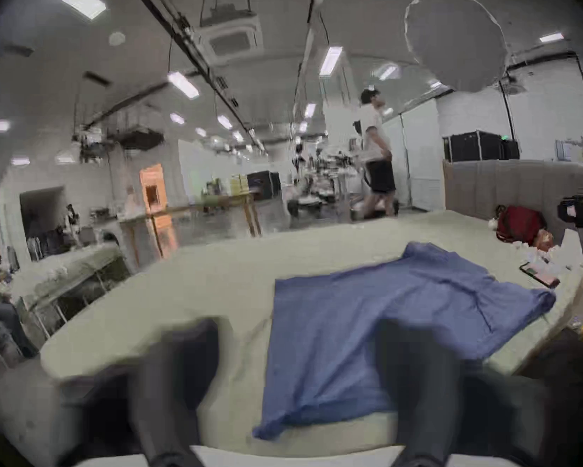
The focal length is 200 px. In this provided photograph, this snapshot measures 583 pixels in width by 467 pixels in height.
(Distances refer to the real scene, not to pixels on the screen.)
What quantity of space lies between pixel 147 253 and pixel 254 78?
7.17 m

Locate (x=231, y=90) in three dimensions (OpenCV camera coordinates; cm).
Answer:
(-249.3, -586.3, 661.2)

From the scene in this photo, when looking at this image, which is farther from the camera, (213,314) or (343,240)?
(343,240)

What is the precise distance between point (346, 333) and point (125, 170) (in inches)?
341.18

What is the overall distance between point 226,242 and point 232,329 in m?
0.89

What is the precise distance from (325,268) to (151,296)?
2.207 feet

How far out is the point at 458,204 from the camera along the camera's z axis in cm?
104.2

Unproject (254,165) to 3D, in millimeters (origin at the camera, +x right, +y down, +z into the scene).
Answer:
(-1658, -2994, 8363)

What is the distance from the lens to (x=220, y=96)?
185.00 inches

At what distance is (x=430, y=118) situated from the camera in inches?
84.78

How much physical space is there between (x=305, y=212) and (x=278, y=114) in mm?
6383

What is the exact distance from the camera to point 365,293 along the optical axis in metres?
0.50

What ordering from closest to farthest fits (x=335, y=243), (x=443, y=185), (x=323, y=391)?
1. (x=323, y=391)
2. (x=335, y=243)
3. (x=443, y=185)

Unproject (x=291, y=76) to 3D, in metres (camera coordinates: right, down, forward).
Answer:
(-0.046, -5.966, 6.078)

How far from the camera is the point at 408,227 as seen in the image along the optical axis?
987 mm

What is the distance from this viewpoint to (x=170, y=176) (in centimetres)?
627.0

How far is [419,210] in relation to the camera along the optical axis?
9.948ft

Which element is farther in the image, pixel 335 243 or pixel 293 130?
pixel 293 130

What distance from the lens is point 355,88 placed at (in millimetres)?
5128

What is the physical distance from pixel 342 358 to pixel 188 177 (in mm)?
7857

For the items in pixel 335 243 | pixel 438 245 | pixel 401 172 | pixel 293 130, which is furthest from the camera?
pixel 293 130

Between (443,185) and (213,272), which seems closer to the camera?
(213,272)

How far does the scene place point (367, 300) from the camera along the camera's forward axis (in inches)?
18.19
